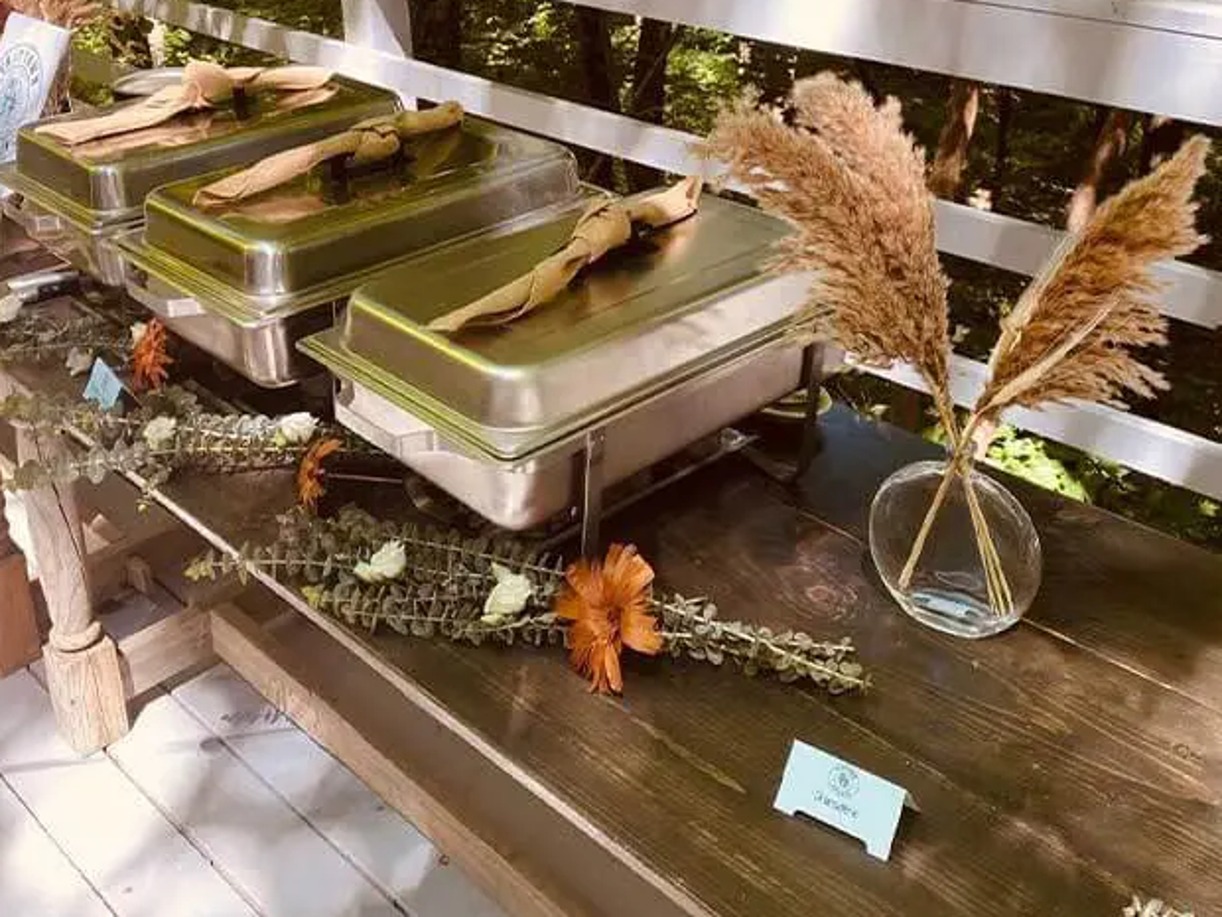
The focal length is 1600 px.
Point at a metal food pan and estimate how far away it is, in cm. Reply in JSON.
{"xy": [562, 458], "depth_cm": 148.1}
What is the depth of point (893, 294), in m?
1.384
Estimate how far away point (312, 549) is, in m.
1.581
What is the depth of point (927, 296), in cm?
139.6
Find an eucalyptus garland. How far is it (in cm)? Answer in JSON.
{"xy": [495, 596], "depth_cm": 148.9}
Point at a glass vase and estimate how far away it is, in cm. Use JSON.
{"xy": [954, 547], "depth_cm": 148.9}
